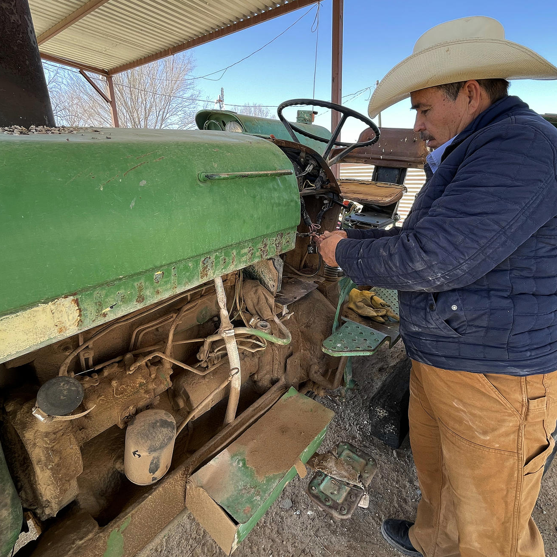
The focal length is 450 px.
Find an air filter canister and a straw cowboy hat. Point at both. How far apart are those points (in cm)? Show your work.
Air filter canister: pixel (149, 446), depth ≈ 94.3 cm
Straw cowboy hat: pixel (459, 60), depth ≈ 90.9 cm
Offset across the image ≈ 102.6 cm
Depth offset = 94.3 − 90.9 = 3.4 cm
Distance = √(offset across the image² + depth offset²) = √(102.6² + 3.4²) = 102.7 cm
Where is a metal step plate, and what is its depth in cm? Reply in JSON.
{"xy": [354, 340], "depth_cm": 147.4}
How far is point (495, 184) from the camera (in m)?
0.826
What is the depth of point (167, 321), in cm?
107.1
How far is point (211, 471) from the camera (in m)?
1.060
